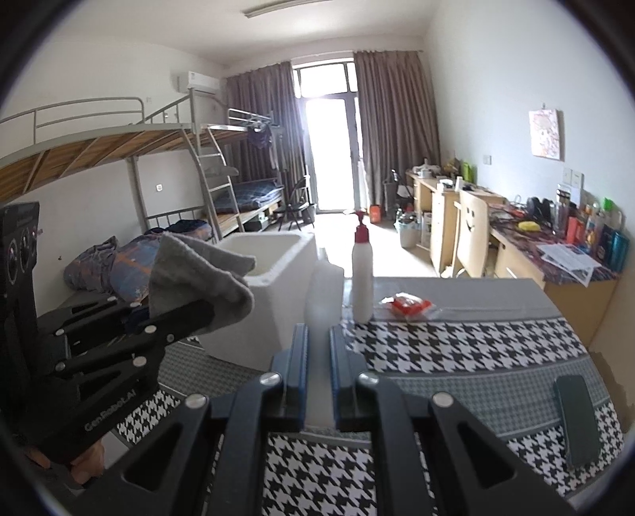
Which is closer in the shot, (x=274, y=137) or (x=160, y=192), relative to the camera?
(x=160, y=192)

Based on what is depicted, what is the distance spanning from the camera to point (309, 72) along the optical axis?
9.801ft

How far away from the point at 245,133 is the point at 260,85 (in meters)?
1.38

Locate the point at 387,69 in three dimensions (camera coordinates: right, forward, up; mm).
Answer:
(1033, 2605, 3018)

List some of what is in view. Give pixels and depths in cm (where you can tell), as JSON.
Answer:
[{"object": "dark phone", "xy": [576, 421]}, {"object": "houndstooth tablecloth", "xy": [456, 345], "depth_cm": 33.9}, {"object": "red-and-white packet", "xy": [406, 306], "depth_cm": 41.8}]

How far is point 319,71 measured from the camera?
2.95 m

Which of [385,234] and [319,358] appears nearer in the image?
[319,358]

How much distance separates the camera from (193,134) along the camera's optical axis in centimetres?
162.9

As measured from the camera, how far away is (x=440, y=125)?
271.7 cm

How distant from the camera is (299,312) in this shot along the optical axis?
350 mm

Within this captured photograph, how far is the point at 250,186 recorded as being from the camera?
11.769ft

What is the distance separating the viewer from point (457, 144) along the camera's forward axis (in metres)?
2.29

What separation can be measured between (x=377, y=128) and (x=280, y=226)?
6.747ft

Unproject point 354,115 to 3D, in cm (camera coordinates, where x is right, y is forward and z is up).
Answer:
(56.2, 322.3, 242.8)

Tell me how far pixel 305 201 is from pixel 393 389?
3.55 m

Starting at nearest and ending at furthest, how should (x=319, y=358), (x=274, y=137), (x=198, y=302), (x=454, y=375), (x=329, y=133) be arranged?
(x=319, y=358)
(x=198, y=302)
(x=454, y=375)
(x=274, y=137)
(x=329, y=133)

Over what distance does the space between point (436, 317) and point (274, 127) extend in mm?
3477

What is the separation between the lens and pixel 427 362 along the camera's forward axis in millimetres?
323
